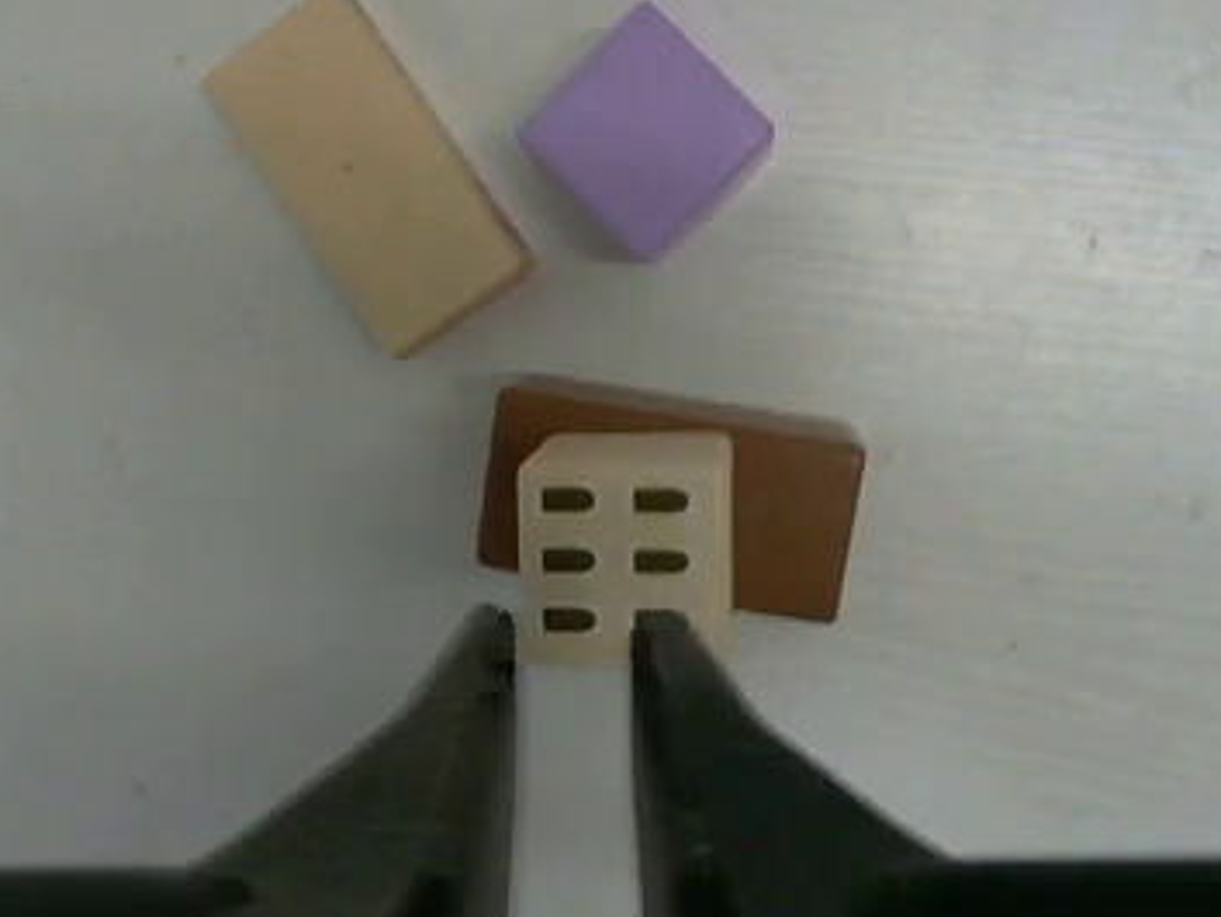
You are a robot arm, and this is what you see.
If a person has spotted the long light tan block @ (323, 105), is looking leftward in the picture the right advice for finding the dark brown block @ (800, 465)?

No

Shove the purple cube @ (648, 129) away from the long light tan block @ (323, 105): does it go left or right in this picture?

Right

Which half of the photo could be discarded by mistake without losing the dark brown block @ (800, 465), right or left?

Left

